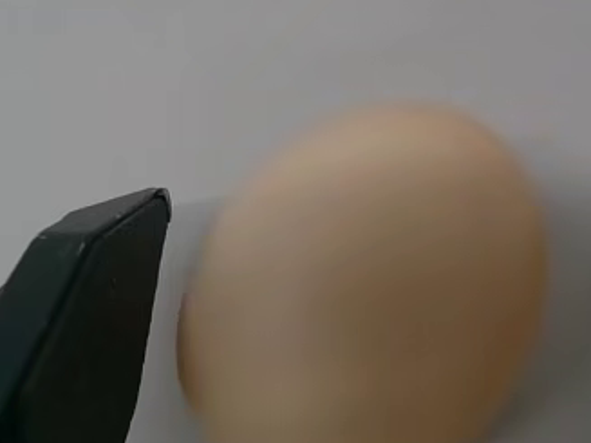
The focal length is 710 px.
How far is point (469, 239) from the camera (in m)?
0.080
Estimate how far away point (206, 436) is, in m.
0.090
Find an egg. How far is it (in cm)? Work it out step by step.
Position in the image: (365, 295)
Edge pixels: (214, 225), (518, 377)
Size in pixels = √((518 - 214)² + (377 - 225)²) = 340 px
True size ≈ 4.1 cm
Distance = focal length × true size / size in pixels = 710 × 4.1 / 340 = 8.6 cm
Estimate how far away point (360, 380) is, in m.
0.076
